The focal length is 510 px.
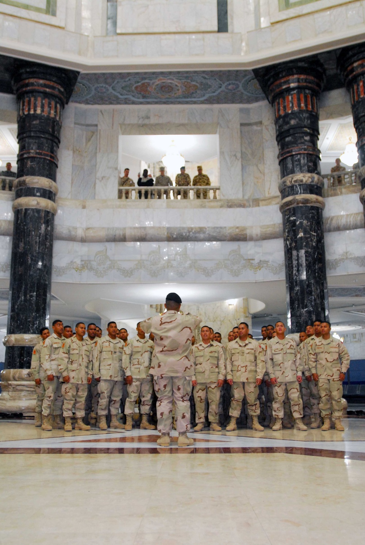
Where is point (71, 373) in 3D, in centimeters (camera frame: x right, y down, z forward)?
(-159, 145, 728)

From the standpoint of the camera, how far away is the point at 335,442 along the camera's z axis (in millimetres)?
5410

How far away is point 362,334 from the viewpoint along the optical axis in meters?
24.2

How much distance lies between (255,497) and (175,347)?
260cm

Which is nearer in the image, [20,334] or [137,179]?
[20,334]

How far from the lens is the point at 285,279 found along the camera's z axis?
10.9 m

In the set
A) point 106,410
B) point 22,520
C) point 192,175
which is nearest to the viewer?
point 22,520

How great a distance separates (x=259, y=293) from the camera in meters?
13.0

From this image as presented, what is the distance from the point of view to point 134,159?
18125mm

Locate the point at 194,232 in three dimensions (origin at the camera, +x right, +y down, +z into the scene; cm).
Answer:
(28, -92, 1161)

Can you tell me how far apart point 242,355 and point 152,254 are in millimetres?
4912

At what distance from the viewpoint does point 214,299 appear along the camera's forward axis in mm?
13734

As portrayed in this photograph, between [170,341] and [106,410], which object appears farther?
[106,410]

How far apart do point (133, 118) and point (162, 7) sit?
2.58 metres

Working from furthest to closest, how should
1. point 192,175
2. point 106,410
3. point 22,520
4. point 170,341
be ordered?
1. point 192,175
2. point 106,410
3. point 170,341
4. point 22,520

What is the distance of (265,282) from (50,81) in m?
6.52

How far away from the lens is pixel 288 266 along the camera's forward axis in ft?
34.8

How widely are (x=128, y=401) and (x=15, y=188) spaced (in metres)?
5.94

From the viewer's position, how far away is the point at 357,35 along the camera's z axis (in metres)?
10.2

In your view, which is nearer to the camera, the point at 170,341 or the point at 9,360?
the point at 170,341

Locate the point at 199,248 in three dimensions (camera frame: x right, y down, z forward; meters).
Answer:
(0.38, -0.54, 11.60)

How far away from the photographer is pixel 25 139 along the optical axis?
11.0 metres

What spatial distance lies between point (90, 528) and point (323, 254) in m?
9.11
